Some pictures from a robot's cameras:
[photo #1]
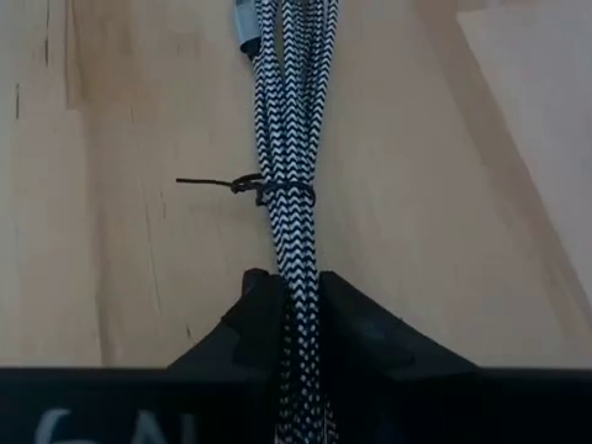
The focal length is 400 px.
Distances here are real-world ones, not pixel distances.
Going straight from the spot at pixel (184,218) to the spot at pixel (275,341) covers 62 mm.
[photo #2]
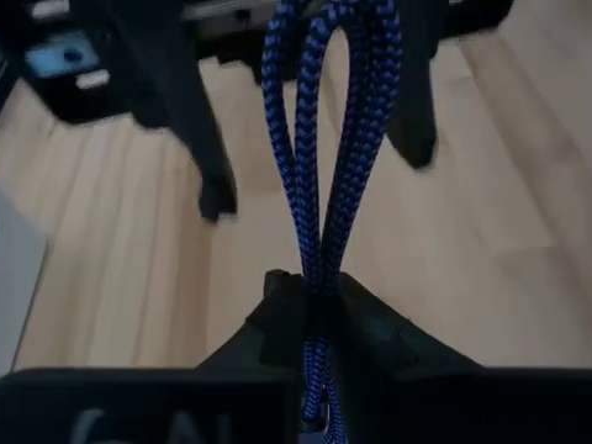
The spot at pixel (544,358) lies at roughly 244 mm from the camera.
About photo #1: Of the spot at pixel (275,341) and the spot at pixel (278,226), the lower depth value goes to the spot at pixel (275,341).
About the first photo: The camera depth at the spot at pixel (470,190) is 130 mm.
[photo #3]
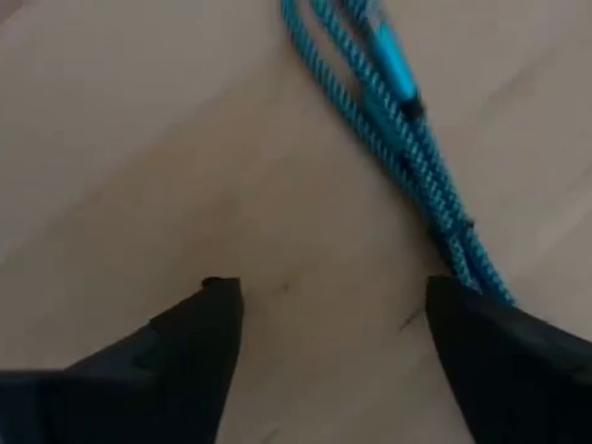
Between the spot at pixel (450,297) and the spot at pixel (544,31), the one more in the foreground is the spot at pixel (450,297).
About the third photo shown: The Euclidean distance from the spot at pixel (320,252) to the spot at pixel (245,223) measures 22 mm.
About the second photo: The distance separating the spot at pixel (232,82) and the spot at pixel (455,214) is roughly 295 mm.
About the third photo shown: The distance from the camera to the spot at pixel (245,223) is 110 mm.
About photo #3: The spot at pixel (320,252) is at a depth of 111 mm.
